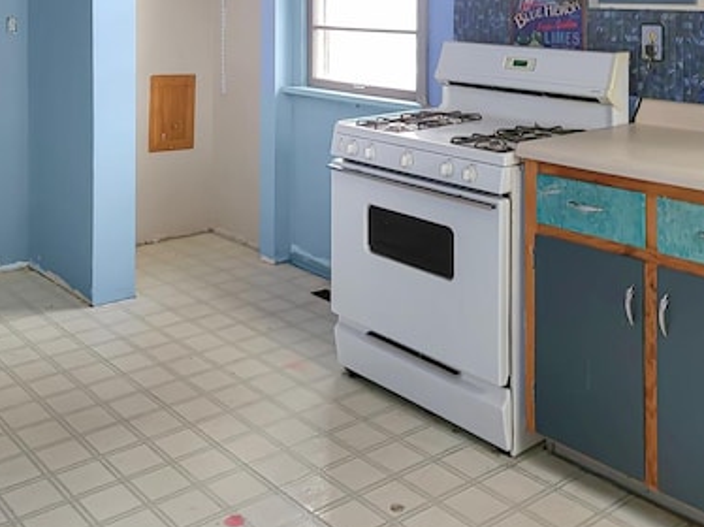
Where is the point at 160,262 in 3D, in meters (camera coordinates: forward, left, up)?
(5.16, 1.03, 0.01)

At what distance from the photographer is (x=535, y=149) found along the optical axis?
282 cm

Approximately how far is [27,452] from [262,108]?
2480 mm

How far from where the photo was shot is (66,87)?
4.47m

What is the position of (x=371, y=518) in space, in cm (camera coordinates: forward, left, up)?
(267, -5, -70)

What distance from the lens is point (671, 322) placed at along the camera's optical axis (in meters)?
2.54

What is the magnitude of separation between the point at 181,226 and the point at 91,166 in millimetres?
1366

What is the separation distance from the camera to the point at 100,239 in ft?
14.5

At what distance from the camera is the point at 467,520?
267 centimetres

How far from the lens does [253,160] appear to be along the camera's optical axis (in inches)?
213

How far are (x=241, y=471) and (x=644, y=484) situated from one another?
1.15 metres

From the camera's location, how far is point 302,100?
4862 millimetres

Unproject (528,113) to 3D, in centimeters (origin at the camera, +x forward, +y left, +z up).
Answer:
(349, -63, 54)

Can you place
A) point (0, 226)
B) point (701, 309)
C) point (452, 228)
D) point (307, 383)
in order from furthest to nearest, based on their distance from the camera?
point (0, 226) > point (307, 383) > point (452, 228) > point (701, 309)

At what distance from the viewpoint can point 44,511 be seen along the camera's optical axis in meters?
2.69

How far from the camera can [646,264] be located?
259 cm

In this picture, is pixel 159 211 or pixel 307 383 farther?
pixel 159 211

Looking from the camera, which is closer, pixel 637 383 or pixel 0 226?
pixel 637 383

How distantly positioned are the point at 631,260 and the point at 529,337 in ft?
1.48

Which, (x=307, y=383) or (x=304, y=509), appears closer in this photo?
(x=304, y=509)

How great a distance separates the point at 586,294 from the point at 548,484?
0.58 meters

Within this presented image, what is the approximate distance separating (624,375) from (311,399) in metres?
1.17

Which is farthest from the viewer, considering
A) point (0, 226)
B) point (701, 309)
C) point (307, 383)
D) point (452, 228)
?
point (0, 226)
